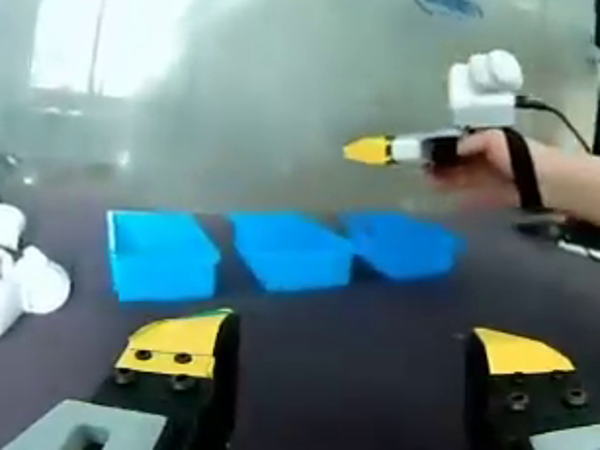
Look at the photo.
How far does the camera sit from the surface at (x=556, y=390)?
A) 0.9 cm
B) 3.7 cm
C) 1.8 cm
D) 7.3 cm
D
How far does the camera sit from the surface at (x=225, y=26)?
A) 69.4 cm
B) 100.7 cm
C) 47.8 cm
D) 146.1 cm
A
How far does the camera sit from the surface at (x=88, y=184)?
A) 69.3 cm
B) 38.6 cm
A
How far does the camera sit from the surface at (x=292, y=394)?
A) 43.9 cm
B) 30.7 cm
B
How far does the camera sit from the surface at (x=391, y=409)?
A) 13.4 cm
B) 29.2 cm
B
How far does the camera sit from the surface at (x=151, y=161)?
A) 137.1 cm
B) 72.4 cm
B
